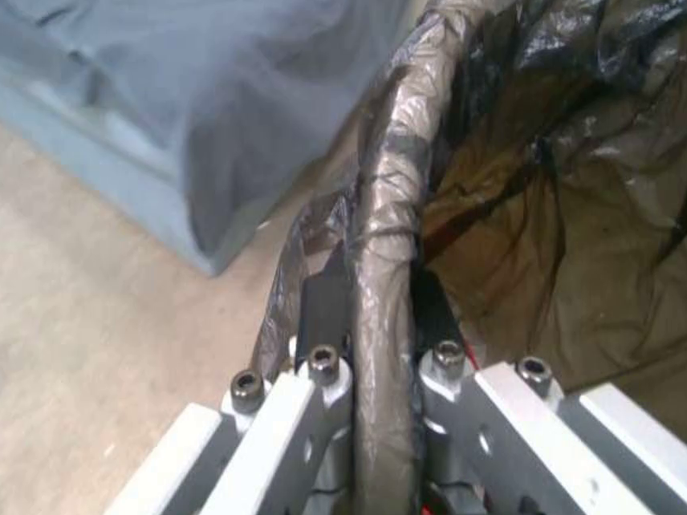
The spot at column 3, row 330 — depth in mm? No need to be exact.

roughly 636 millimeters

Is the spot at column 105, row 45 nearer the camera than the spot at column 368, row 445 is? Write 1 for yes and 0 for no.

0

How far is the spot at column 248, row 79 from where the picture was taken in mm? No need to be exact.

roughly 495 millimeters

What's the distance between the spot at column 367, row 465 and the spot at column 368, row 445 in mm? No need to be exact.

roughly 3 millimeters

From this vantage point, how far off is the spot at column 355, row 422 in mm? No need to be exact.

roughly 100 millimeters

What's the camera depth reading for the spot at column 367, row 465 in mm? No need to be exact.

roughly 95 millimeters

